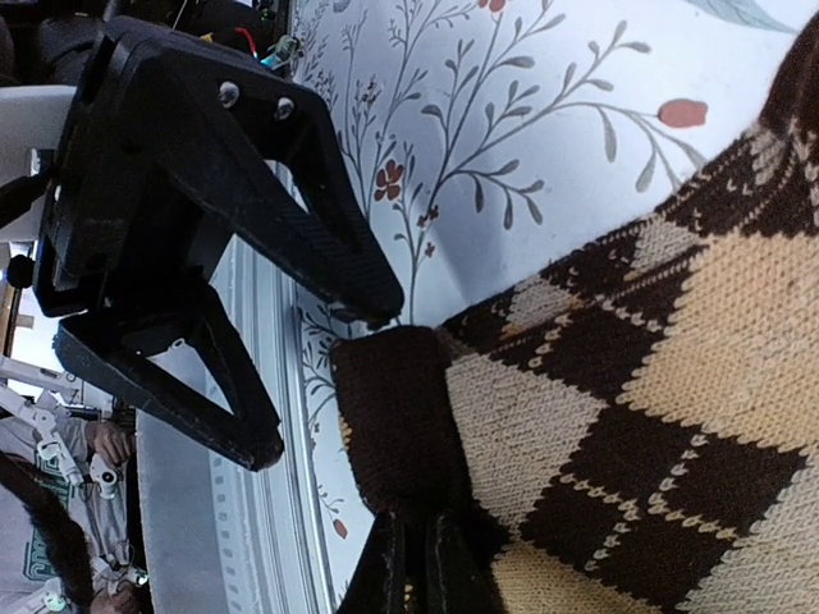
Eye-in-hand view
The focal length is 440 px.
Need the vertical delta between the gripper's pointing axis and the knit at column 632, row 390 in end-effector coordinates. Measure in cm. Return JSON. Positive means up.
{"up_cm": 4.5}

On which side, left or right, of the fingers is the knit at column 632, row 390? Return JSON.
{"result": "right"}

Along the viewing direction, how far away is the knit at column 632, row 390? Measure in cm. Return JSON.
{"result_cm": 6.7}

